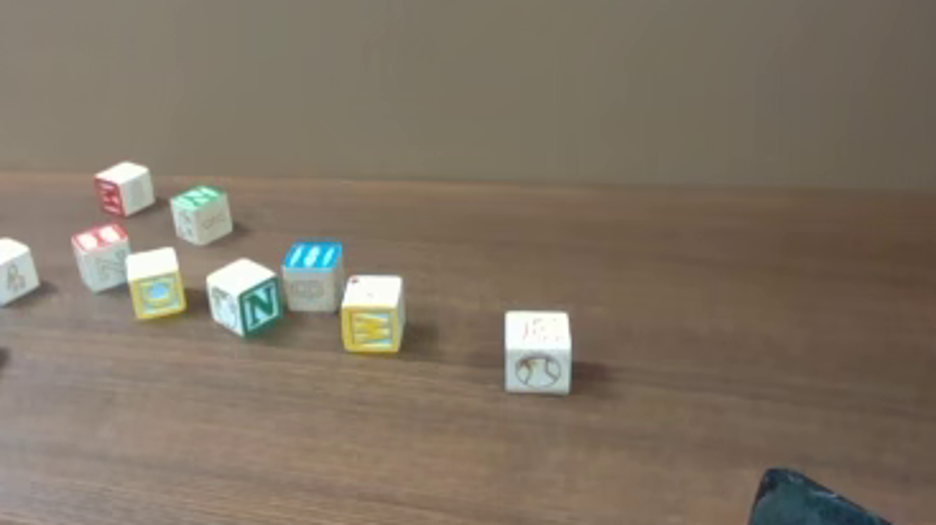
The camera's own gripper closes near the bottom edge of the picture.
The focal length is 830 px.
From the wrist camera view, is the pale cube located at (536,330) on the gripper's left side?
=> no
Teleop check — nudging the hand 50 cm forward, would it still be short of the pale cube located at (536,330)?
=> no
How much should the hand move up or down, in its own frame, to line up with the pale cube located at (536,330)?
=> 14.9 cm down
